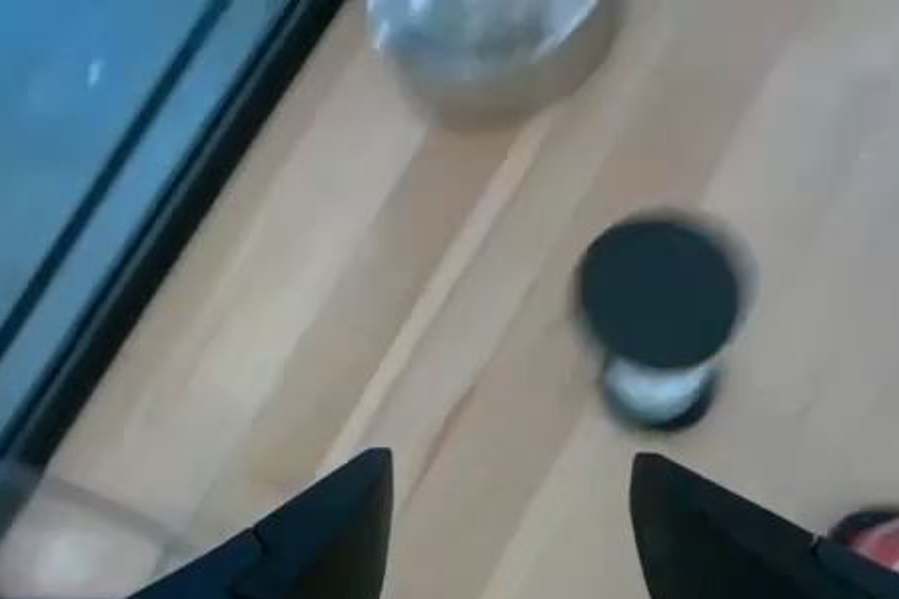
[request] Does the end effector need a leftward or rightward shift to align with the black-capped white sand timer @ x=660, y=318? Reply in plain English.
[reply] The black-capped white sand timer @ x=660, y=318 lies to the gripper's right.
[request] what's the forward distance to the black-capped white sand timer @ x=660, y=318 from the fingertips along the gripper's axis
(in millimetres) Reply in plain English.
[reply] In the pointing direction, the distance still to close between the jaws and the black-capped white sand timer @ x=660, y=318 is 72 millimetres.
